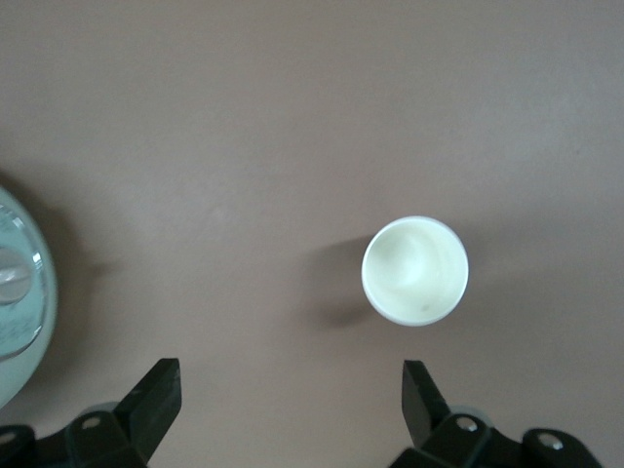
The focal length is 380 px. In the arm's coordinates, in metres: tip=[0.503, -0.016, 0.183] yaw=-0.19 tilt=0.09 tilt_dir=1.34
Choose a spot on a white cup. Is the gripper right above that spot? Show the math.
White cup: at (414, 263)
Going straight down, the gripper lands at: (303, 304)
Gap right in the picture ~ 0.103 m
Gap up in the picture ~ 0.037 m
Picture right, in the arm's axes = (cos(yaw), sin(yaw)) = (cos(-0.19), sin(-0.19)) = (0.982, -0.189)
Picture up, in the arm's axes = (-sin(yaw), cos(yaw)) = (0.189, 0.982)
Move = gap right * picture right + gap up * picture up = 0.103 * (0.982, -0.189) + 0.037 * (0.189, 0.982) = (0.108, 0.017) m
Target = tip + move = (0.503, -0.016) + (0.108, 0.017) = (0.611, 0.001) m
Distance to move = sqrt(0.108**2 + 0.017**2) = 0.109 m
Lined up (within 0.02 m)? 0.109 >= 0.02, so no
